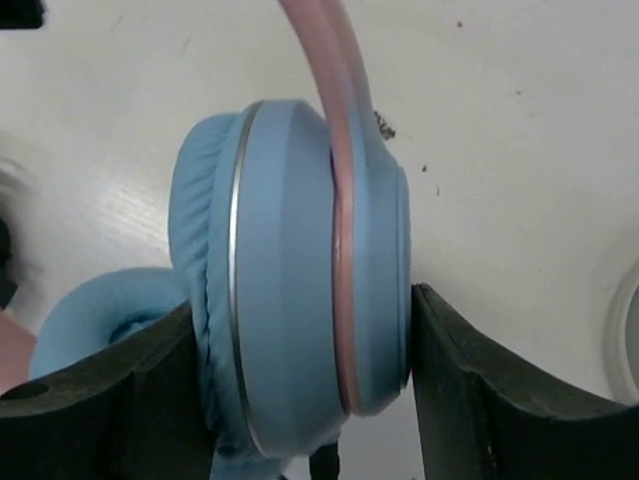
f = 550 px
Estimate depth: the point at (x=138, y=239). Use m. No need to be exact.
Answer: ~0.42 metres
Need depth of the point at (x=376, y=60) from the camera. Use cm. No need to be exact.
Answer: ~44 centimetres
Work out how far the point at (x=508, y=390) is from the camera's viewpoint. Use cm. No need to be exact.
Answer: ~8 centimetres
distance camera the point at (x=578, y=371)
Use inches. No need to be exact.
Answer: ~15 inches
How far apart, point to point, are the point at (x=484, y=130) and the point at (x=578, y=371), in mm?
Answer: ~188 millimetres
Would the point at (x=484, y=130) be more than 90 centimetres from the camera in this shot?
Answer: no
